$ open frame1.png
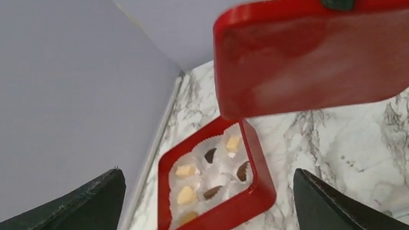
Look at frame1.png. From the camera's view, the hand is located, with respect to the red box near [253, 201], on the left.
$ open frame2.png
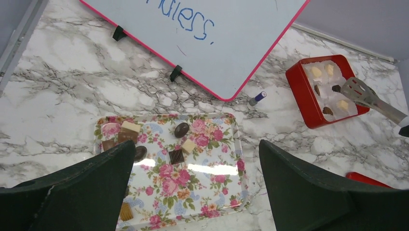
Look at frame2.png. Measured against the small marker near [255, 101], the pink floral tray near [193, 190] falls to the left in the image.
